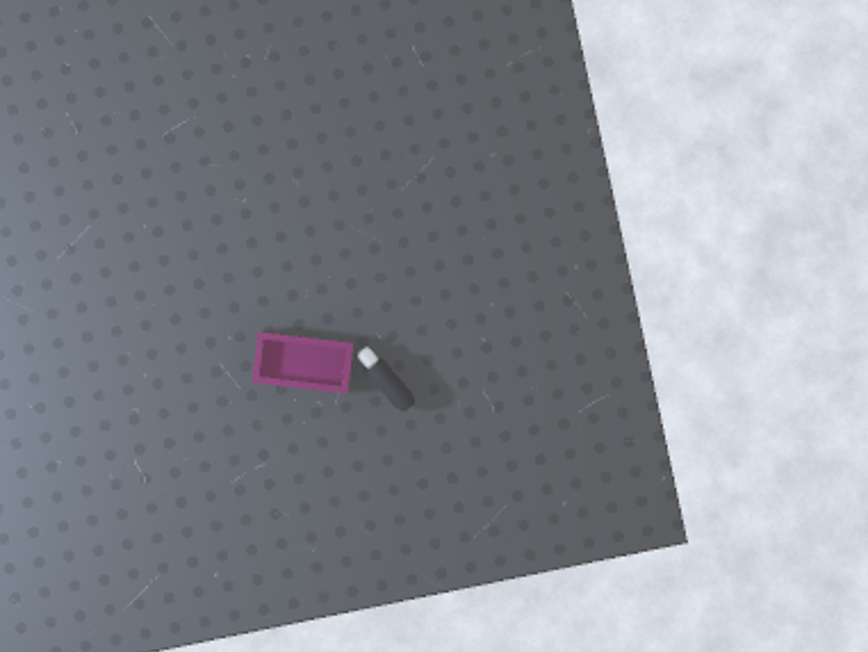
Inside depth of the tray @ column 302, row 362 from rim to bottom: 8 mm
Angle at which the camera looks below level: 85 degrees
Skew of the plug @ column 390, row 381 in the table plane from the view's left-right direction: 50 degrees
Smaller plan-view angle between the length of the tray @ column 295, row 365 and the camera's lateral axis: 7 degrees
